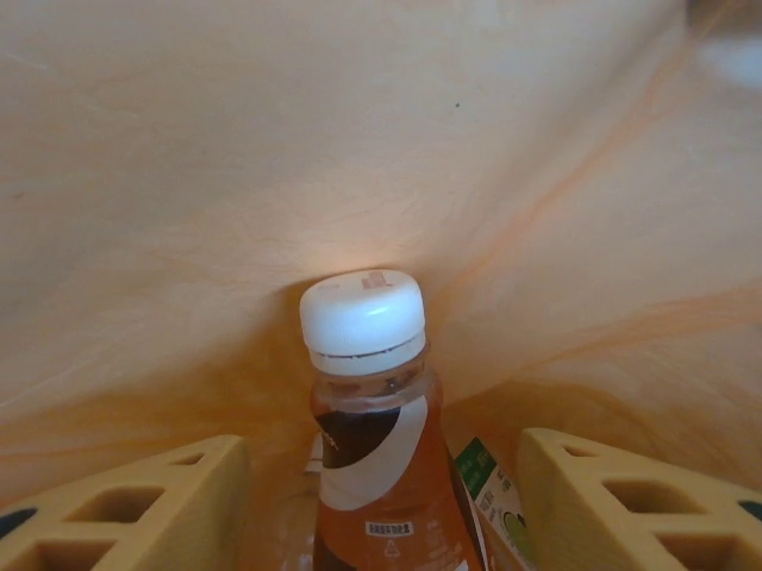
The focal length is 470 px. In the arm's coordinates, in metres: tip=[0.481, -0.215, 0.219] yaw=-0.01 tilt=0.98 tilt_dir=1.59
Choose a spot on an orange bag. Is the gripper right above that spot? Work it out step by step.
Orange bag: at (357, 143)
Going straight down, the gripper lands at: (381, 456)
Gap right in the picture ≈ -0.003 m
Gap up in the picture ≈ 0.047 m
Picture right, in the arm's axes = (cos(yaw), sin(yaw)) = (cos(-0.01), sin(-0.01)) = (1.000, -0.010)
Picture up, in the arm's axes = (-sin(yaw), cos(yaw)) = (0.010, 1.000)
Move = gap right × picture right + gap up × picture up = -0.003 × (1.000, -0.010) + 0.047 × (0.010, 1.000) = (-0.003, 0.047) m
Goal = tip + move = (0.481, -0.215) + (-0.003, 0.047) = (0.478, -0.168) m
Distance to move = √((-0.003)² + 0.047²) = 0.047 m
Lined up (within 0.02 m)? 0.047 ≥ 0.02, so no
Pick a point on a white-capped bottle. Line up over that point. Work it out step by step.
White-capped bottle: at (363, 328)
Going straight down, the gripper lands at: (381, 456)
Gap right in the picture ≈ -0.003 m
Gap up in the picture ≈ 0.023 m
Picture right, in the arm's axes = (cos(yaw), sin(yaw)) = (cos(-0.01), sin(-0.01)) = (1.000, -0.010)
Picture up, in the arm's axes = (-sin(yaw), cos(yaw)) = (0.010, 1.000)
Move = gap right × picture right + gap up × picture up = -0.003 × (1.000, -0.010) + 0.023 × (0.010, 1.000) = (-0.003, 0.023) m
Goal = tip + move = (0.481, -0.215) + (-0.003, 0.023) = (0.478, -0.192) m
Distance to move = √((-0.003)² + 0.023²) = 0.023 m
Lined up already (within 0.02 m)? 0.023 ≥ 0.02, so no
